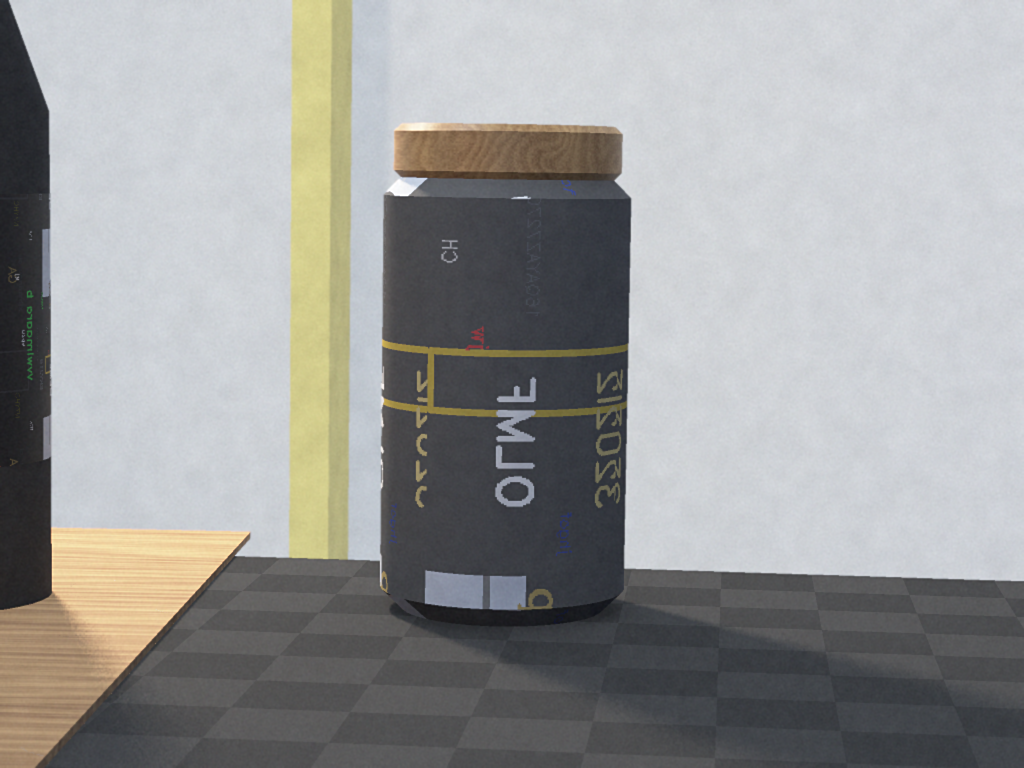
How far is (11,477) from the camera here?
0.63 metres

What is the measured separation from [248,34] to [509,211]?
3504 mm

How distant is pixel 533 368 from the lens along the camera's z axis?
0.61 m

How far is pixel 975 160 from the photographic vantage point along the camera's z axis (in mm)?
3620

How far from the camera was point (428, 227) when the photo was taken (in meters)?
0.62

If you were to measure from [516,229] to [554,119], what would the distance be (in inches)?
128.73

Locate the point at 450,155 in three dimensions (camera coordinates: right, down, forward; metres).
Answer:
(-0.017, -0.062, 0.614)

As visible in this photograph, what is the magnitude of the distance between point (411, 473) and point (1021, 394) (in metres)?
3.12

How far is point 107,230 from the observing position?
4.16m

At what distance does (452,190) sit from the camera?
2.014 feet

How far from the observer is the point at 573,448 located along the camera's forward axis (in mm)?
621

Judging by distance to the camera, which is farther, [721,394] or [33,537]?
[721,394]

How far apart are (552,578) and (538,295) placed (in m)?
0.08

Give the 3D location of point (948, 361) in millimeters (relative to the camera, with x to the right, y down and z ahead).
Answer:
(706, -36, 3662)

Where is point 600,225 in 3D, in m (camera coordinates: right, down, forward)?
(0.024, -0.043, 0.621)

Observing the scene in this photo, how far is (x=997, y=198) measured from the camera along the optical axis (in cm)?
361.3

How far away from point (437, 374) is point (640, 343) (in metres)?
3.23

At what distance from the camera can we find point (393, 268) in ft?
2.07

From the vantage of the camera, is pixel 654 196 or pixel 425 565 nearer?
pixel 425 565

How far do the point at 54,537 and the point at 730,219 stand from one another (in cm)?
307.7
